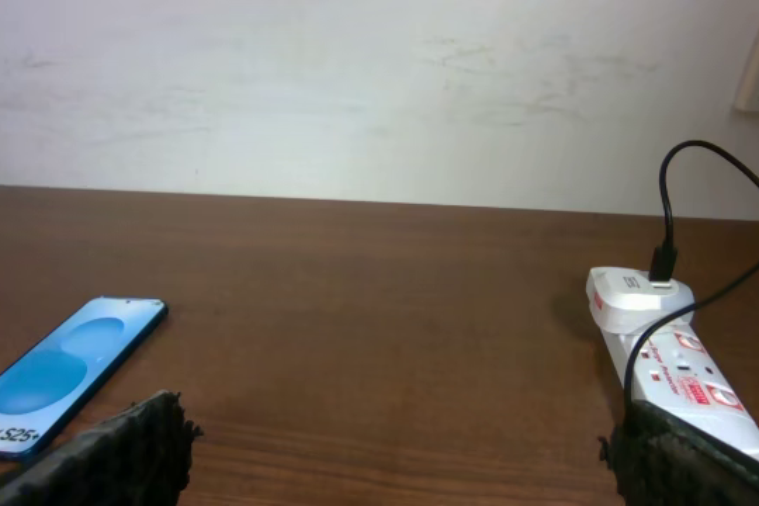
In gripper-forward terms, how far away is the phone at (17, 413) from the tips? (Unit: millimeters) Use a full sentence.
The approach-axis offset between the TCP and the phone at (17, 413) is 152 millimeters.
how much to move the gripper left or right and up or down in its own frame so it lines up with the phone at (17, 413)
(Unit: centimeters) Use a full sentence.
Move the gripper 25.6 centimeters to the left and 14.9 centimeters down.
